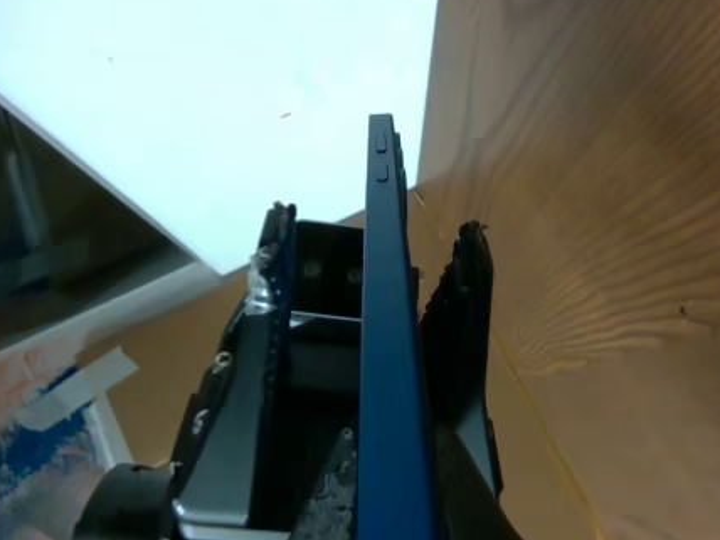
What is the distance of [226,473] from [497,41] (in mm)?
385

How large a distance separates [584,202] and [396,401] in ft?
1.20

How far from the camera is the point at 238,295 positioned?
2.769ft

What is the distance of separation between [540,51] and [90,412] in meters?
0.75

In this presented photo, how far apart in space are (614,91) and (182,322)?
27.08 inches

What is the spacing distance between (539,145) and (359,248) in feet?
0.86

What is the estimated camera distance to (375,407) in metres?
0.08

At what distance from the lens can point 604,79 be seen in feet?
1.04

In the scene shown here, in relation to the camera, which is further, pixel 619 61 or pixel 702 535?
pixel 702 535

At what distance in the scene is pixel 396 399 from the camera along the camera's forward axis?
0.08 meters

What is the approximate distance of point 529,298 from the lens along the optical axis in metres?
0.61

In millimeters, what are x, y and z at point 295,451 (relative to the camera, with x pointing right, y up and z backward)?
(-21, -60, -180)

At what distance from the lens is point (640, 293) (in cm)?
38.3

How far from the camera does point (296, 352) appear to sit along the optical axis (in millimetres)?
193

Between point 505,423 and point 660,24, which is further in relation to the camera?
point 505,423

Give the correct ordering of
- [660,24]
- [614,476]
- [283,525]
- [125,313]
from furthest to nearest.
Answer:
1. [125,313]
2. [614,476]
3. [660,24]
4. [283,525]

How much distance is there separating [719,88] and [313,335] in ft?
0.70

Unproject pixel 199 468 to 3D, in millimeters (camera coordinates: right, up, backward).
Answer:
(-40, -50, -137)

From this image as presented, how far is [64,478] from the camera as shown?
75.8 centimetres

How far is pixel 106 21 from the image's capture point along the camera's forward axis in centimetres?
37.8

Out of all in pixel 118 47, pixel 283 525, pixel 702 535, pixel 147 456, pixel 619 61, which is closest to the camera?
pixel 283 525

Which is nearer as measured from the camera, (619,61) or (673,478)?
(619,61)

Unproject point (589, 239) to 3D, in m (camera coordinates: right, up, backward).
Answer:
(0.179, 0.023, -0.418)
